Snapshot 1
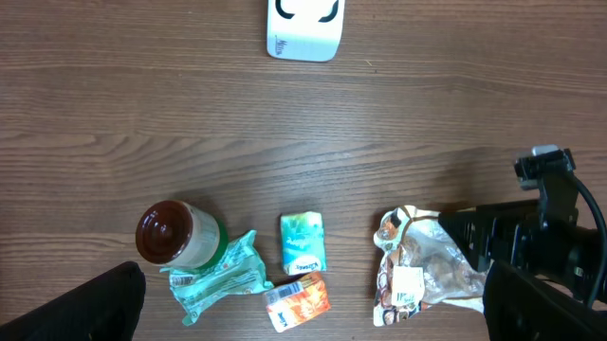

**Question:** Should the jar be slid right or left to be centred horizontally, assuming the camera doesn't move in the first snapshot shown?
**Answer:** right

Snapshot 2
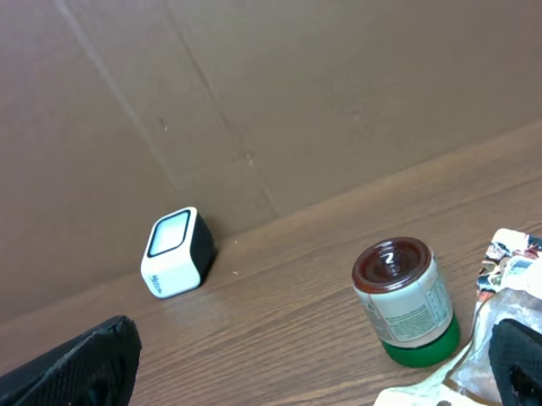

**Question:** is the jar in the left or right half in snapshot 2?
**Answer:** right

